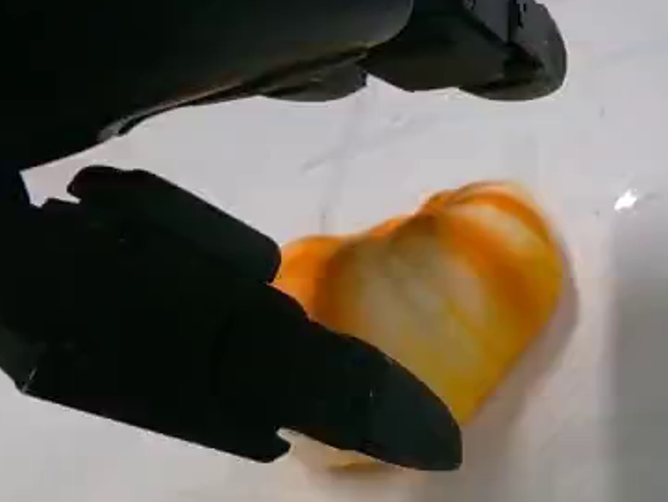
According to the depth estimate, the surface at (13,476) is 301 millimeters from the camera.
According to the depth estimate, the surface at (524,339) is 203 millimeters from the camera.
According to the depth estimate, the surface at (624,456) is 177 millimeters from the camera.
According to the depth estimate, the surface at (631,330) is 203 millimeters from the camera.
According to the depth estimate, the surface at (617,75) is 302 millimeters from the camera.
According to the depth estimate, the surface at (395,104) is 382 millimeters from the camera.
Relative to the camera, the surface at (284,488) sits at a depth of 227 millimeters.
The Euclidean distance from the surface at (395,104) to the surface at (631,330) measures 212 millimeters.
